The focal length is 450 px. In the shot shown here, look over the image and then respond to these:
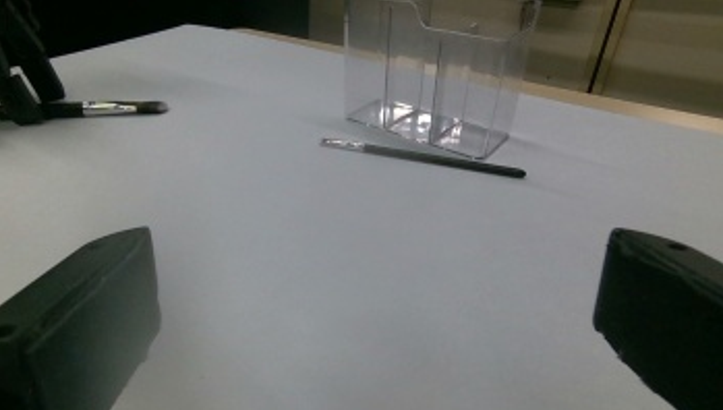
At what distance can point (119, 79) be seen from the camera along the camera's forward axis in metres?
0.464

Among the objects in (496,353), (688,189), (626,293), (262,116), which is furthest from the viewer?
(262,116)

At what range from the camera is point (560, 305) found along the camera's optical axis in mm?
215

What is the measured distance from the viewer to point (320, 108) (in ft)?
1.330

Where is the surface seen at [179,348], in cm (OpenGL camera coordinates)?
(-7.8, -6.2, -18.6)

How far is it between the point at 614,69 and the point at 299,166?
1.383 m

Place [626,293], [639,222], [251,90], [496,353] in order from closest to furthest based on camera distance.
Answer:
[626,293], [496,353], [639,222], [251,90]

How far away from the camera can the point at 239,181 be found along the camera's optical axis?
300 mm

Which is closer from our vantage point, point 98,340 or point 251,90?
point 98,340

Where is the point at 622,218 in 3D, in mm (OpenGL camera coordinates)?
(154, -8, -274)

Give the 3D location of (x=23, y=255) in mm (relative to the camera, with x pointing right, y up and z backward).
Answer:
(-184, -28, -232)

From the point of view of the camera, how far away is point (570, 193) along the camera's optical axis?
29.6 centimetres

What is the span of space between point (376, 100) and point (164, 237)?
19.2 centimetres

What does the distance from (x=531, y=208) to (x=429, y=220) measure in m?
0.065

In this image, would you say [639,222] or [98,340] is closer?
[98,340]

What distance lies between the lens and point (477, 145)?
0.325 metres

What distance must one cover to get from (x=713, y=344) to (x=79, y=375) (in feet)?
0.303

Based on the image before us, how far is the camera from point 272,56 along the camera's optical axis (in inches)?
20.98

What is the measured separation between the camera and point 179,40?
0.594m

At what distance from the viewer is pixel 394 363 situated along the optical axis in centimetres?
18.5

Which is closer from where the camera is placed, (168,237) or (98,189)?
(168,237)

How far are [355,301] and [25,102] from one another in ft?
1.091

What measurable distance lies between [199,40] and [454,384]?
56.9 cm
